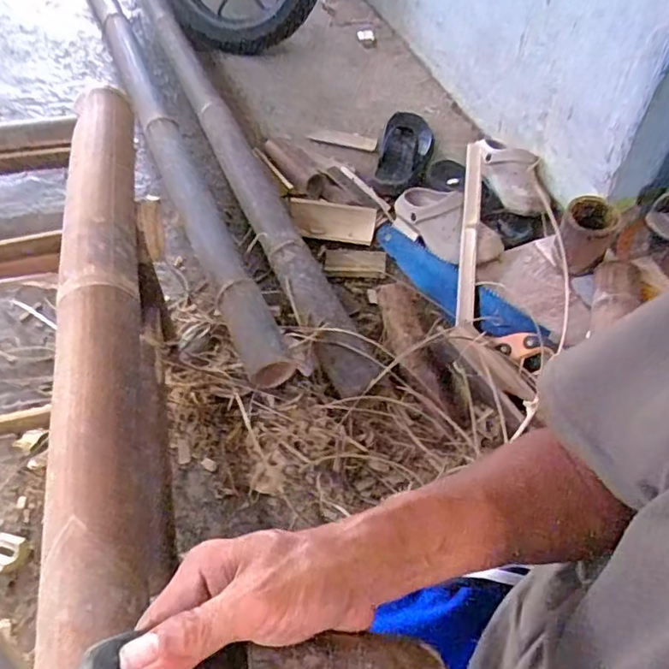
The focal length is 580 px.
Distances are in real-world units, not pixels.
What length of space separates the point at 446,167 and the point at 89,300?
868 mm

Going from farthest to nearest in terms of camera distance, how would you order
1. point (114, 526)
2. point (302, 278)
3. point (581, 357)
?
point (302, 278)
point (114, 526)
point (581, 357)

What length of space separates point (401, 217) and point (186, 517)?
0.660m

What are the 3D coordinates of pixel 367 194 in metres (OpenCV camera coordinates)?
(0.068, -0.288, 1.197)

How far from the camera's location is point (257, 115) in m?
1.333

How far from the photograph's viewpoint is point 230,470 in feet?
2.772

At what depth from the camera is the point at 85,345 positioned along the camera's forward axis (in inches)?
20.83

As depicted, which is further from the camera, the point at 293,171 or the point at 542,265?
the point at 293,171

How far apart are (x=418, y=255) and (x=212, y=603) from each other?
0.867m

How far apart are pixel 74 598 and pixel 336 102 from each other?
4.008ft

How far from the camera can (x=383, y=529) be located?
0.323m

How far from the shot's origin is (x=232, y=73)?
1389mm

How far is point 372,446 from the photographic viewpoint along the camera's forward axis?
33.98 inches

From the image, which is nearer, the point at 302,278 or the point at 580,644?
the point at 580,644

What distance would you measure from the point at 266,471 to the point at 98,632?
440mm

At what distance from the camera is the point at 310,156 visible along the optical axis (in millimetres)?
1219

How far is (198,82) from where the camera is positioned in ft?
4.429

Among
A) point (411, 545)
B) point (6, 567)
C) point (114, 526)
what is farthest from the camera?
point (6, 567)

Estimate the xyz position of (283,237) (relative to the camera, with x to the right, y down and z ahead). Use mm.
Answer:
(-89, -170, 1017)

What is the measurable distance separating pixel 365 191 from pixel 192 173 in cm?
34.9

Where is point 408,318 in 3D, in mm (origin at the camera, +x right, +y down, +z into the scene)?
(123, -26, 968)

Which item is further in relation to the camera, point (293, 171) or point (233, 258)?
point (293, 171)

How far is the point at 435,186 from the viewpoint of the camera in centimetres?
117.0
